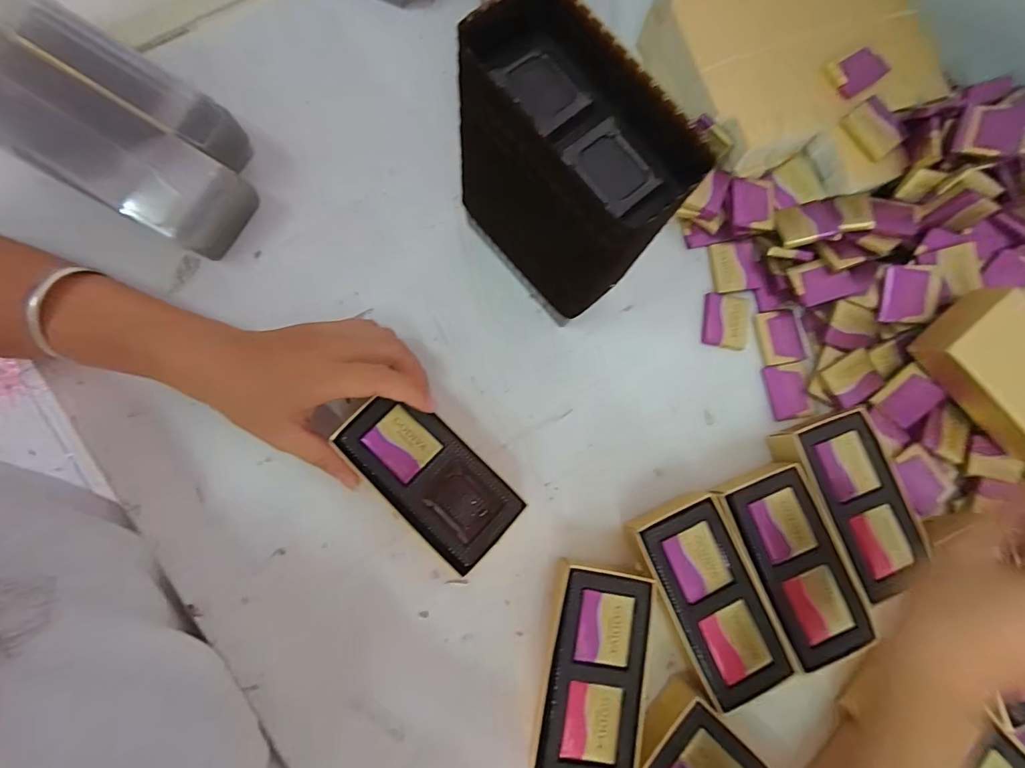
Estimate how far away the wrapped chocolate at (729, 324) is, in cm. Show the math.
Endpoints: (730, 294), (730, 350)
True size: about 4.1 cm
Apparent size = 350 - 294 = 56 px
Focal length: about 450 px
Depth = focal length * true size / apparent size = 450 * 4.1 / 56 = 32.9 cm
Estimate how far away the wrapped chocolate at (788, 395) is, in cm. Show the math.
Endpoints: (786, 364), (786, 421)
True size: about 4.1 cm
Apparent size = 421 - 364 = 57 px
Depth = focal length * true size / apparent size = 450 * 4.1 / 57 = 32.4 cm
